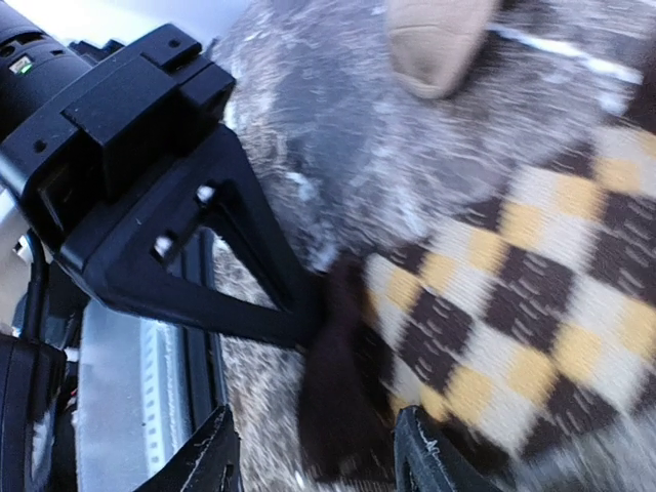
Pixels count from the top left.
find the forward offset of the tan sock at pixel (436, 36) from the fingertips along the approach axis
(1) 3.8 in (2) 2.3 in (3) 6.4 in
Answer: (2)
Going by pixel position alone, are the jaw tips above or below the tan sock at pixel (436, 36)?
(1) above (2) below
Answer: (2)
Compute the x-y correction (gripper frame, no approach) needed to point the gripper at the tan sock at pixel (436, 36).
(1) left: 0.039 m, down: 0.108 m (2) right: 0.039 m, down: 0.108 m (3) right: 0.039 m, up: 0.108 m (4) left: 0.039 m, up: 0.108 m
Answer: (3)
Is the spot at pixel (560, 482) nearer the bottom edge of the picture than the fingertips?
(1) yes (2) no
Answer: (1)
